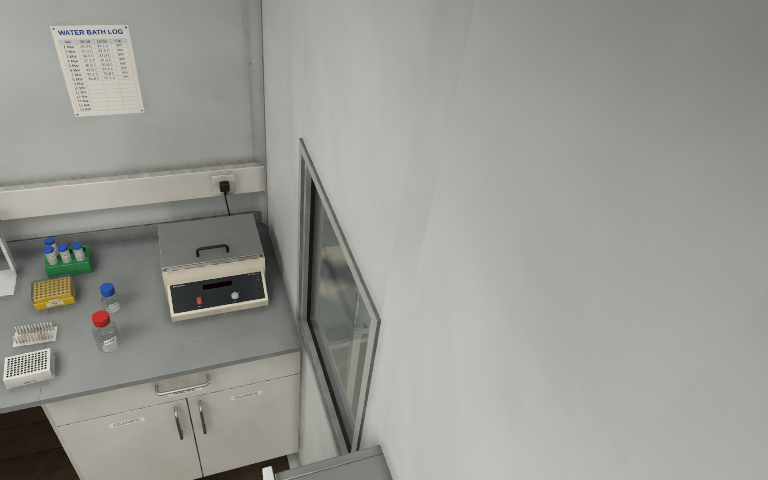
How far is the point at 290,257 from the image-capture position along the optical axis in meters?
1.914

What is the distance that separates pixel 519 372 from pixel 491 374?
0.214ft

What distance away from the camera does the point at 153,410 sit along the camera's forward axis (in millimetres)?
1895

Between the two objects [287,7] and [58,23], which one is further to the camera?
[58,23]

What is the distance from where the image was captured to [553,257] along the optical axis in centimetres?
50.8

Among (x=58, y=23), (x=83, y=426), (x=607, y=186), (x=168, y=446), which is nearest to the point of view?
(x=607, y=186)

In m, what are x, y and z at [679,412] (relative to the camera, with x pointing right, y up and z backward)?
(0.208, -0.121, -0.395)

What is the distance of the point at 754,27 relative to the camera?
12.08 inches

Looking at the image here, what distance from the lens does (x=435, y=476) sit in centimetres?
87.9

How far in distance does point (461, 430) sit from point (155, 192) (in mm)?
1672

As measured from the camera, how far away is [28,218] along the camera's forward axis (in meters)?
2.005

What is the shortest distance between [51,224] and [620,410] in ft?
7.014

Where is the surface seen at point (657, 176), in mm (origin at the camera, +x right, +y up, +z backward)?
(187, 43, -384)

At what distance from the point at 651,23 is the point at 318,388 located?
4.979ft

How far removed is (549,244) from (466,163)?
0.166 m

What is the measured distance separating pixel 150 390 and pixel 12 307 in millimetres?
565

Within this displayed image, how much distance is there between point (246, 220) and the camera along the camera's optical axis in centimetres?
209.1

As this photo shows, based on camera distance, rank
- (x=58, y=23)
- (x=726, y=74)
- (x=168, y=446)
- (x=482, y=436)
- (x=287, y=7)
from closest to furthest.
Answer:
(x=726, y=74) → (x=482, y=436) → (x=287, y=7) → (x=58, y=23) → (x=168, y=446)

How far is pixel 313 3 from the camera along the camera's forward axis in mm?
1165

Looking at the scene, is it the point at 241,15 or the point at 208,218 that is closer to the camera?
the point at 241,15

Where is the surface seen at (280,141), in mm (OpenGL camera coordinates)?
(-327, 312, -1775)

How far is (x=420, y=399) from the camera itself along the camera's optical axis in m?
0.894

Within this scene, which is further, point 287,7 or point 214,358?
point 214,358
